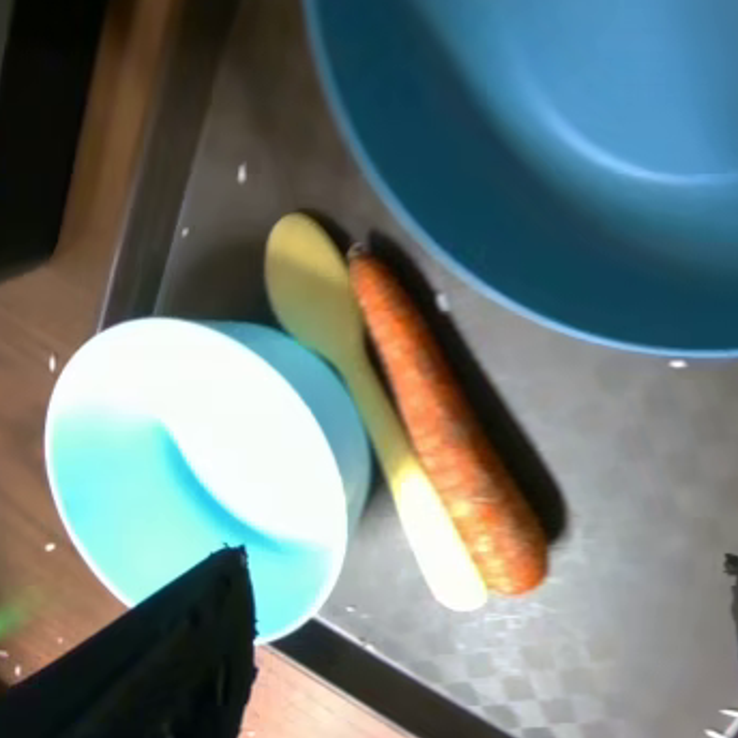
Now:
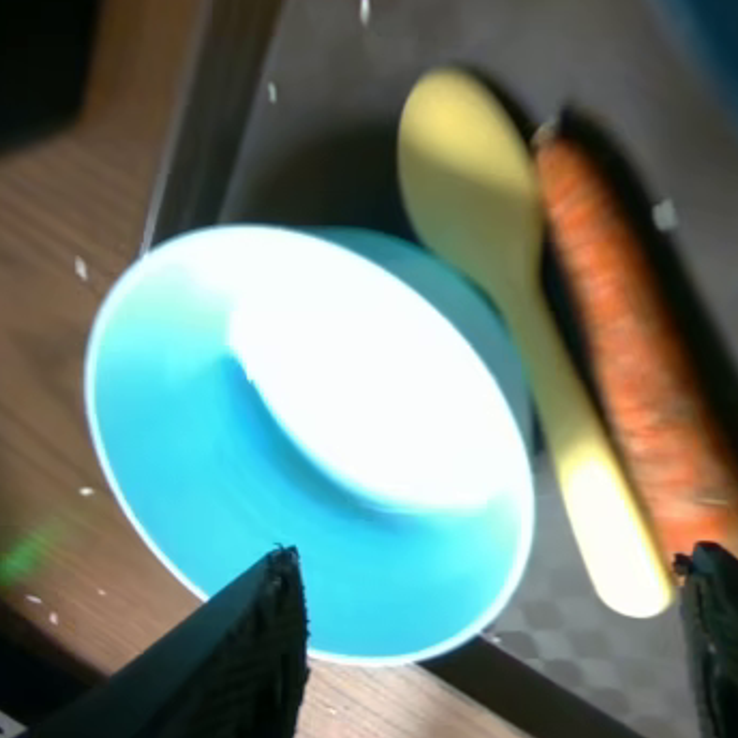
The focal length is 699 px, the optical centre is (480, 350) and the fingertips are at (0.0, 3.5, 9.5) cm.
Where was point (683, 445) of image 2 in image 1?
[457, 458]
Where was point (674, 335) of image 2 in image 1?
[449, 381]
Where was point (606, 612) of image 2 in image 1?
[445, 611]
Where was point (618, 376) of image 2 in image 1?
[411, 412]
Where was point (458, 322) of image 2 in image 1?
[295, 379]
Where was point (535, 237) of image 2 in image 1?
[357, 320]
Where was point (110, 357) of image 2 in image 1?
[61, 419]
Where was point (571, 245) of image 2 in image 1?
[373, 324]
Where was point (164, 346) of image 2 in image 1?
[103, 411]
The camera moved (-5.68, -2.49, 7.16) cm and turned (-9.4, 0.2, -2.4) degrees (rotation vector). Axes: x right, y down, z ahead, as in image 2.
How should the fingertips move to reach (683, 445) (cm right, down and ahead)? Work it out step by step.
Same point in image 1: (457, 458)
Lens distortion: small
Without the rotation = (457, 458) rotated by (9.4, -0.2, 2.4) degrees = (453, 341)
Disparity in x = 453 − 683 = -230 px
Pixels from centre = 453 − 480 = -27 px
Depth = (focal length × move right − pixels from centre × move ahead) ÷ disparity = (699 × (-5.68) − (-27) × 7.16) ÷ (-230) = (-3970.32 − (-193.32)) ÷ (-230) = -3777 ÷ (-230) = 16.4 cm
Right of the camera = (x − centre x) × depth ÷ focal length = (683 − 480) × 16.4 ÷ 699 = 4.8 cm
Down from the camera = (y − centre y) × depth ÷ focal length = (445 − 350) × 16.4 ÷ 699 = 2.2 cm
From the fingertips = (right, down, depth) − fingertips = (4.8, 2.2, 16.4) − (0.0, 3.5, 9.5) = (4.8, -1.3, 6.9) cm
Between the fingers? no
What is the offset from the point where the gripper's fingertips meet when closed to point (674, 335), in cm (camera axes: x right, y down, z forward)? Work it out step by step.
Same point in image 1: (449, 381)
Lens distortion: small
Without the rotation = (449, 381) rotated by (9.4, -0.2, 2.4) degrees = (447, 265)
Disparity in x = 447 − 674 = -227 px
Pixels from centre = 447 − 480 = -33 px
Depth = (focal length × move right − pixels from centre × move ahead) ÷ disparity = (699 × (-5.68) − (-33) × 7.16) ÷ (-227) = (-3970.32 − (-236.28)) ÷ (-227) = -3734.04 ÷ (-227) = 16.4 cm
Right of the camera = (x − centre x) × depth ÷ focal length = (674 − 480) × 16.4 ÷ 699 = 4.6 cm
Down from the camera = (y − centre y) × depth ÷ focal length = (335 − 350) × 16.4 ÷ 699 = -0.4 cm
From the fingertips = (right, down, depth) − fingertips = (4.6, -0.4, 16.4) − (0.0, 3.5, 9.5) = (4.6, -3.9, 6.9) cm
Between the fingers? no
